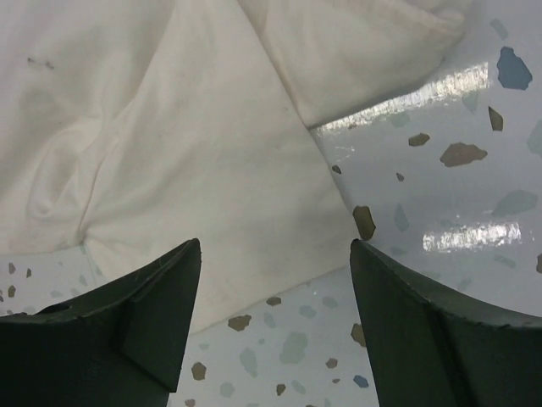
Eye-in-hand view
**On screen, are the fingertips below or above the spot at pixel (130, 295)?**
Above

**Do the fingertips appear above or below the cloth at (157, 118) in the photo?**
Below

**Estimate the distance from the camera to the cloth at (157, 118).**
22.1 cm

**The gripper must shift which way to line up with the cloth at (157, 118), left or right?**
Left

